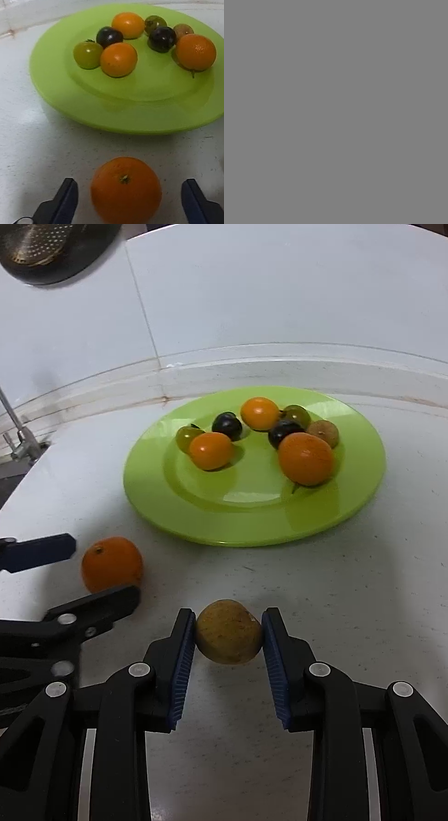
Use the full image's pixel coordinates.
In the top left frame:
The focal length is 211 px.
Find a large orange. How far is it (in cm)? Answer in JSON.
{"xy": [126, 191], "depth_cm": 10.3}
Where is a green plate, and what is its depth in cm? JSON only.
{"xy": [139, 115], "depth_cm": 15.5}
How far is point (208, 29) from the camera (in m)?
0.23
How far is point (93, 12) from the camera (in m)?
0.24
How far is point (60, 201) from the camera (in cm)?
8.8
